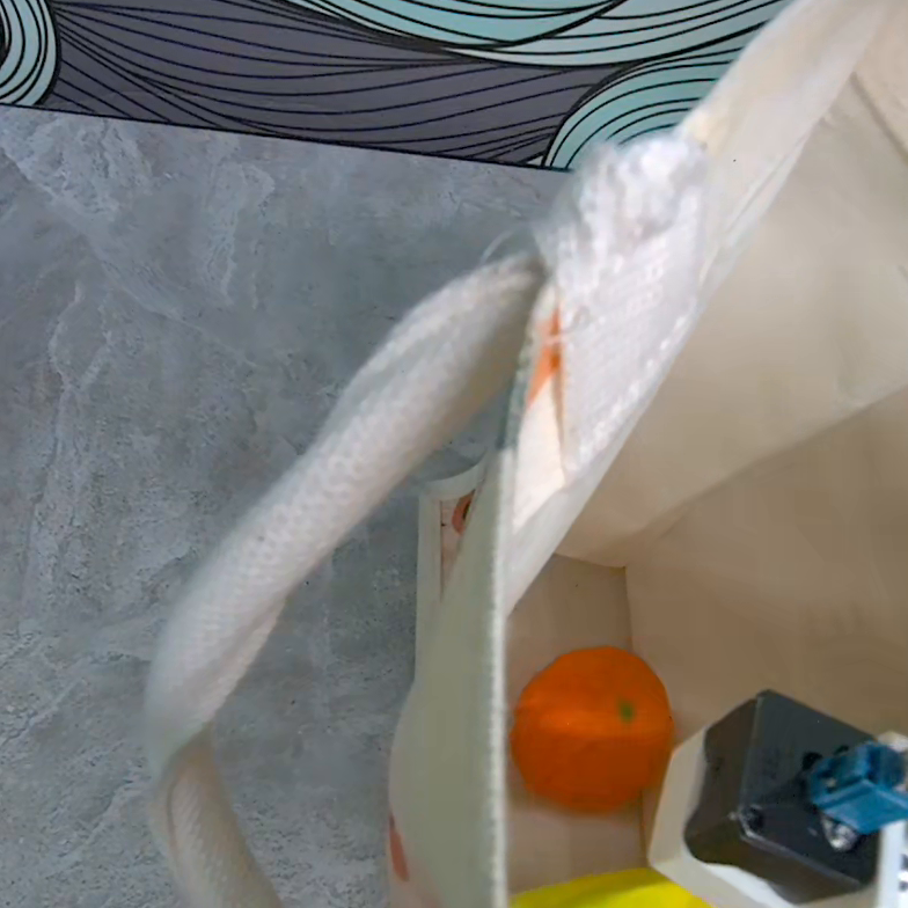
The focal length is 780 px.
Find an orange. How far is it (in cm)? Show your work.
Pixel: (590, 729)
Opposite edges: (592, 647), (592, 814)
Apparent size = 814 - 647 = 167 px
True size: about 6.8 cm
Distance from the camera = focal length * true size / apparent size = 780 * 6.8 / 167 = 31.8 cm
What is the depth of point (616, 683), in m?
0.333
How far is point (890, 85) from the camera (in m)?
0.149
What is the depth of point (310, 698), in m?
0.369
